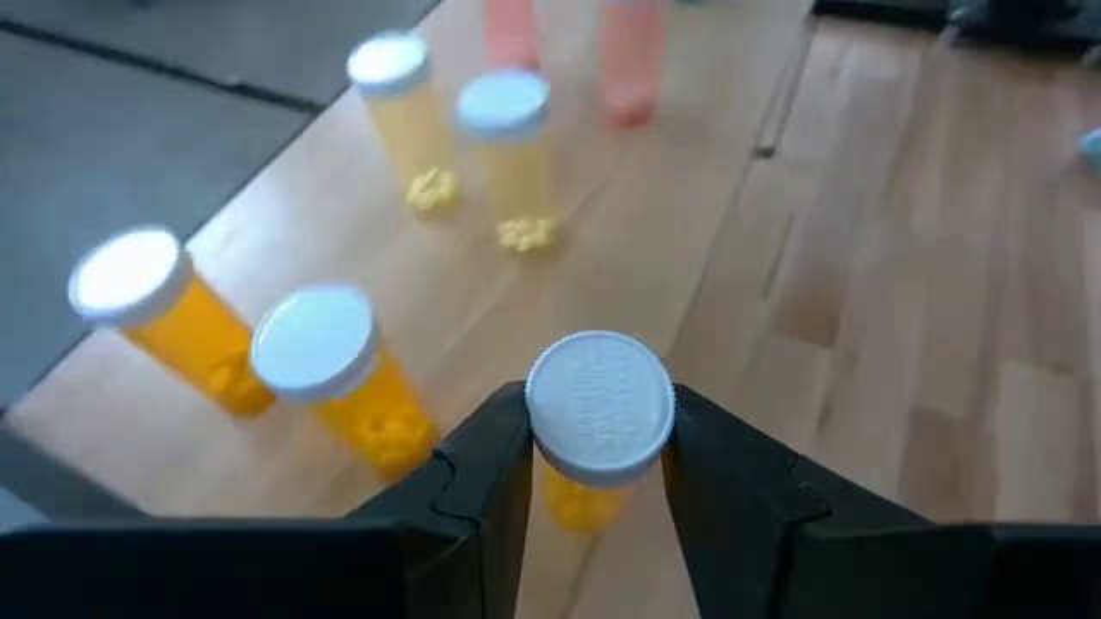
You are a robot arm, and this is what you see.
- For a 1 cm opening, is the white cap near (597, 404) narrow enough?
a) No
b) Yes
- a
